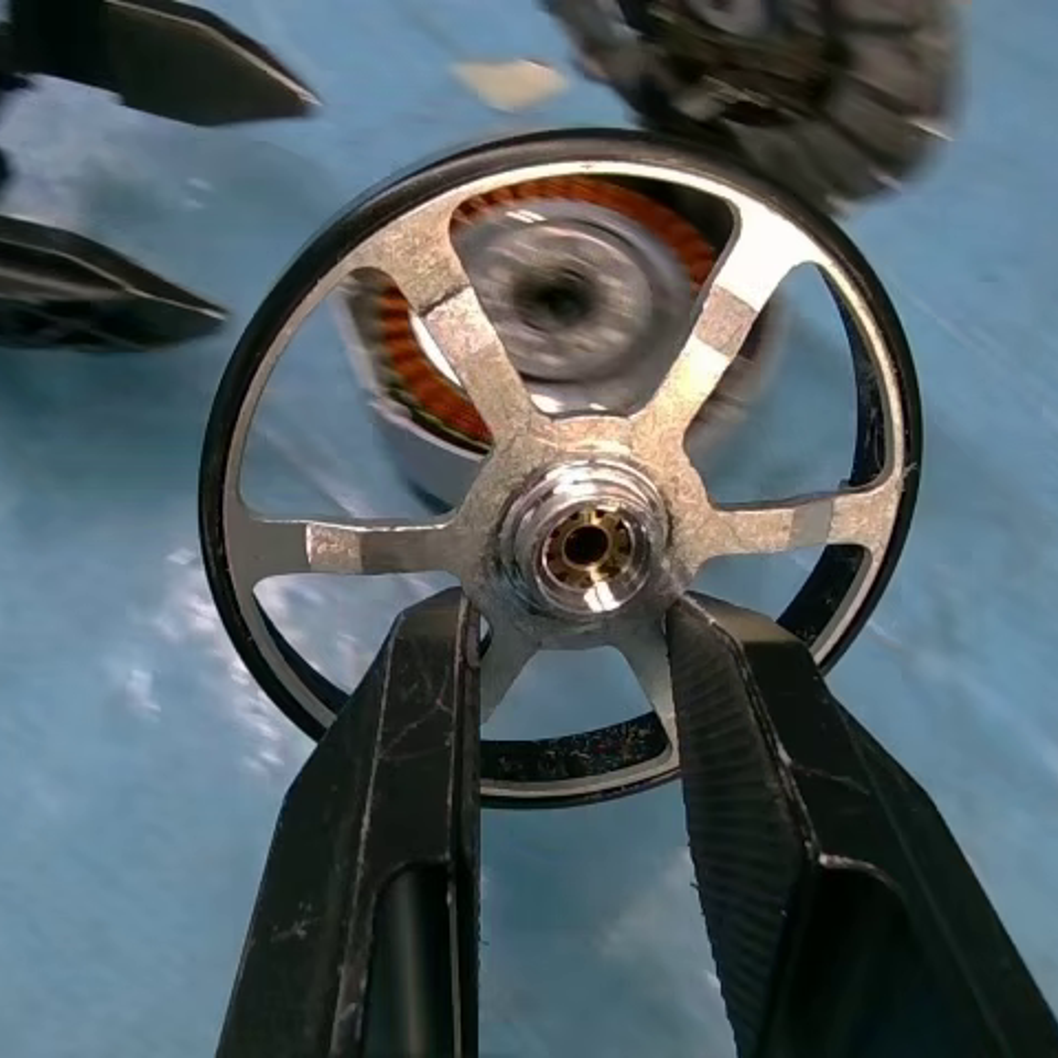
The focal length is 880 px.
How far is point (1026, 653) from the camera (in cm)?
17.6
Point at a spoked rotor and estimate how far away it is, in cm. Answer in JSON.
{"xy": [589, 523], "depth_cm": 9.2}
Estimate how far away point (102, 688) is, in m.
0.184
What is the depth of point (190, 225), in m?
0.227
